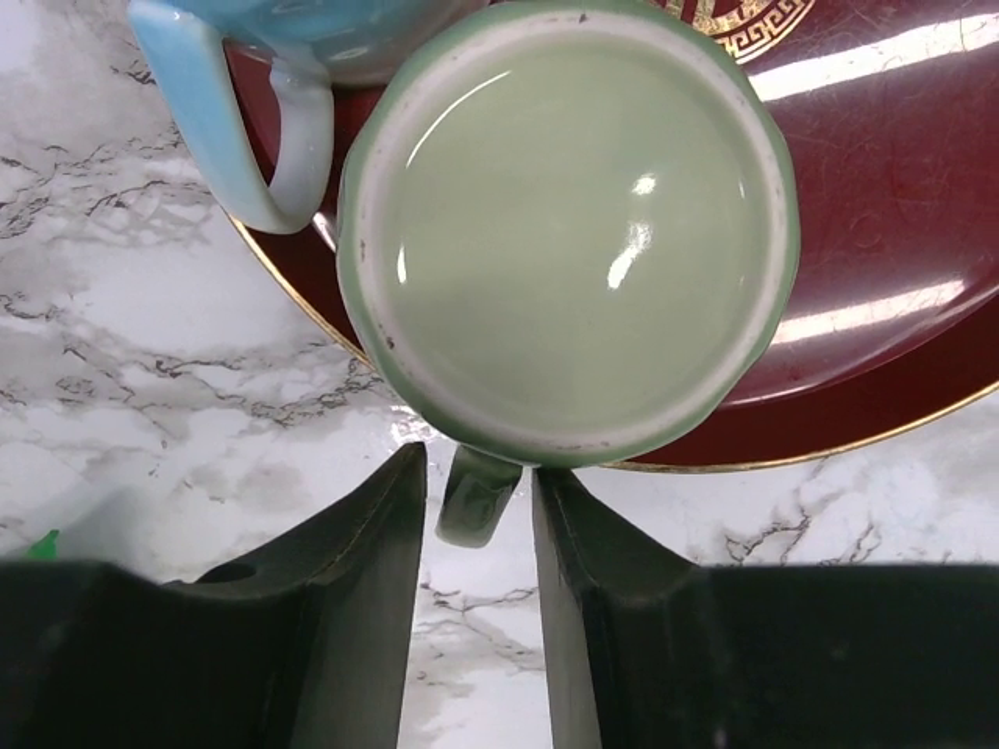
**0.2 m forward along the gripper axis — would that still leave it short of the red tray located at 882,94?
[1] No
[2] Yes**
[1] No

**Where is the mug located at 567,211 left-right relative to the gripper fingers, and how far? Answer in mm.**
Right: 17 mm

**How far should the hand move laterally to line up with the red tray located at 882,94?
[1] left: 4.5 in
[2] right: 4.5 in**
[2] right: 4.5 in

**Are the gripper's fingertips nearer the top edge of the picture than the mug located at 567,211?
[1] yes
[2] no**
[2] no

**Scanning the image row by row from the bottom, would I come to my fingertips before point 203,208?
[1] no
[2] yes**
[2] yes

